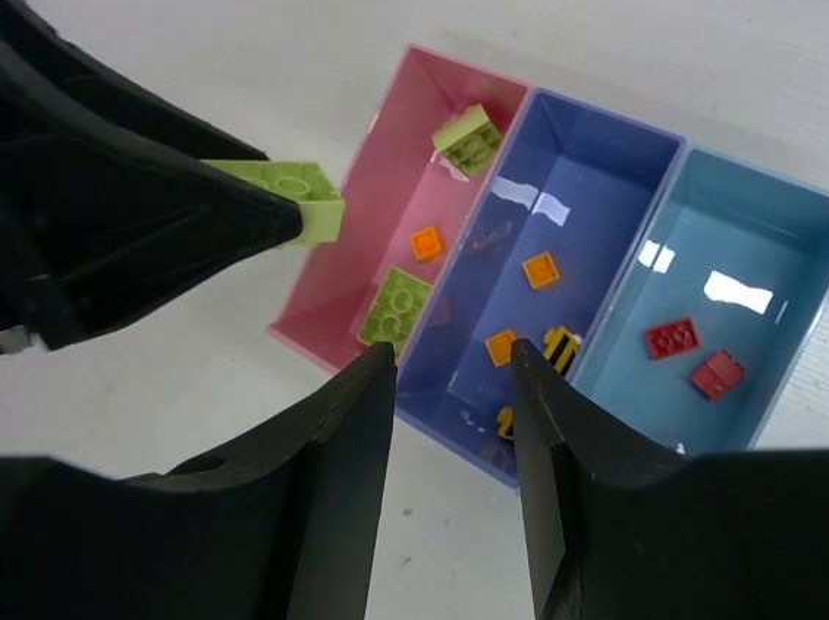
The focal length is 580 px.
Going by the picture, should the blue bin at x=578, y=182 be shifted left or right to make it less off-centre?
left
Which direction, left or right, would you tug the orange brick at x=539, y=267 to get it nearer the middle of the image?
left
